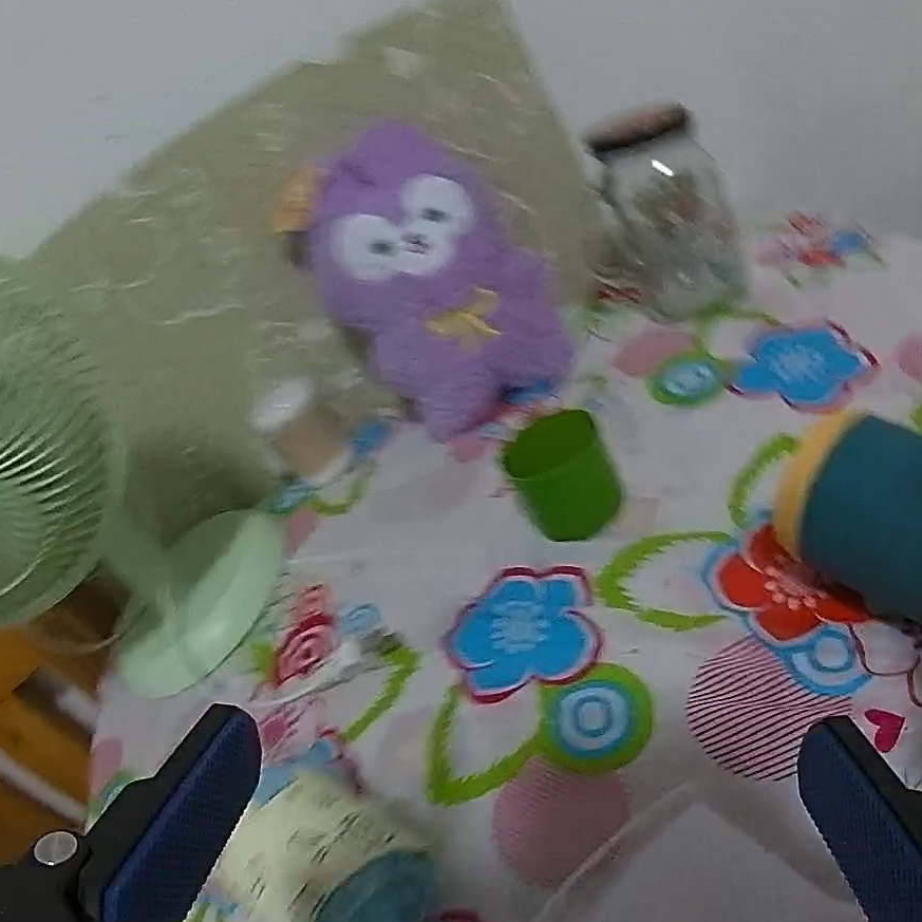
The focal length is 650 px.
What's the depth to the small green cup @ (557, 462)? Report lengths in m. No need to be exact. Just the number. 0.32
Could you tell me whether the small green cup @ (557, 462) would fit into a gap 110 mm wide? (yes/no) Yes
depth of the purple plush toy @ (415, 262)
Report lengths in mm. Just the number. 388
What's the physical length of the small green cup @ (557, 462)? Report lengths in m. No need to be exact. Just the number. 0.07
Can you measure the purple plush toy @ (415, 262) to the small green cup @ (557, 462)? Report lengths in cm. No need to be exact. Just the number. 17
